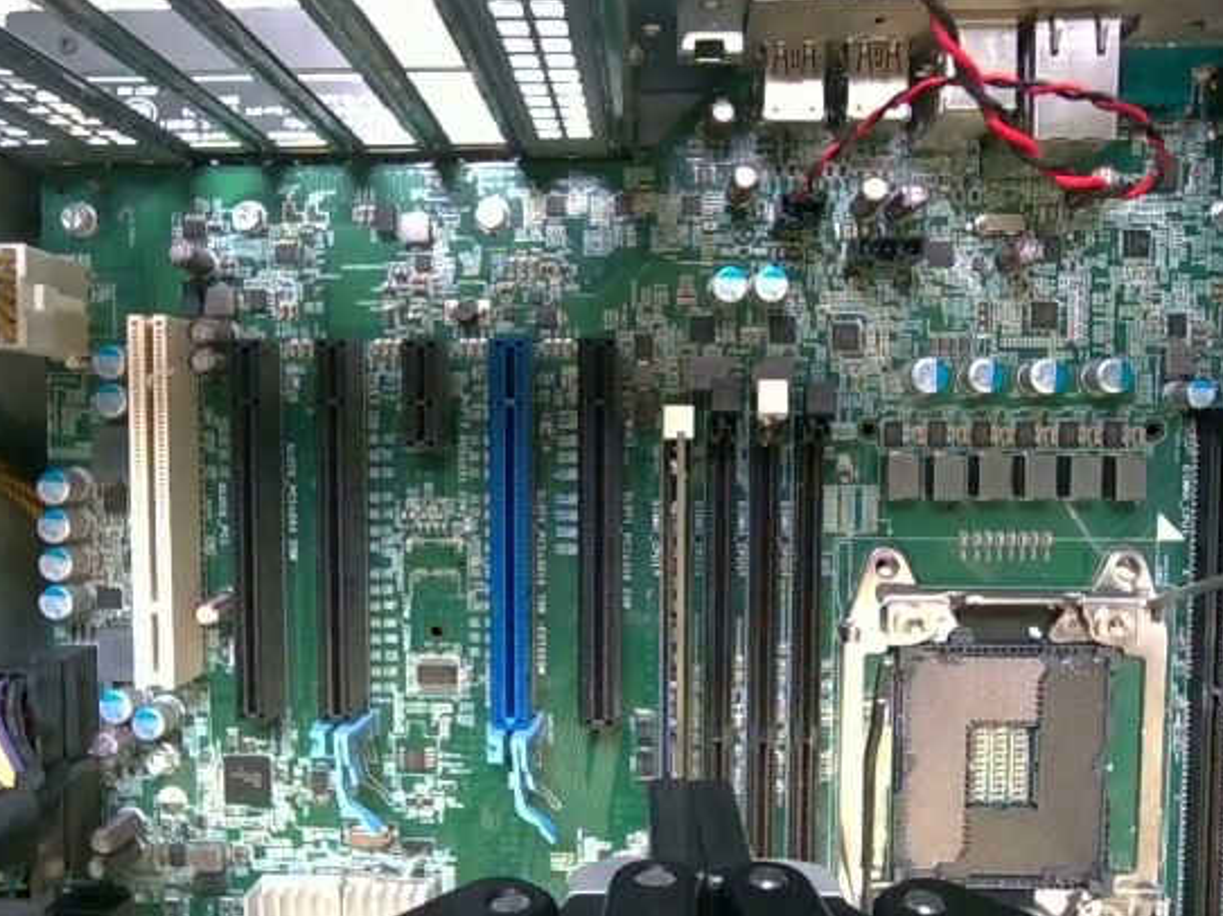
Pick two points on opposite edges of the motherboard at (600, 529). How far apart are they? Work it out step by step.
Actual size ≈ 27.2 cm
Edge pixels: (48, 551), (1200, 506)
Size in the image = √((1200 - 48)² + (551 - 506)²) = 1153 px
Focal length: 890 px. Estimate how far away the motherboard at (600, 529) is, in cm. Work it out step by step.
Depth = focal length × actual size / size in the image = 890 × 27.2 / 1153 = 21.0 cm
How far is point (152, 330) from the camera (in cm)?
19.9
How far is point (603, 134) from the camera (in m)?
0.194
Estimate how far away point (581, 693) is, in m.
0.207
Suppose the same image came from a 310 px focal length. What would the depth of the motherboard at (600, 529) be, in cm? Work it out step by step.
Depth = focal length × actual size / size in the image = 310 × 27.2 / 1153 = 7.3 cm
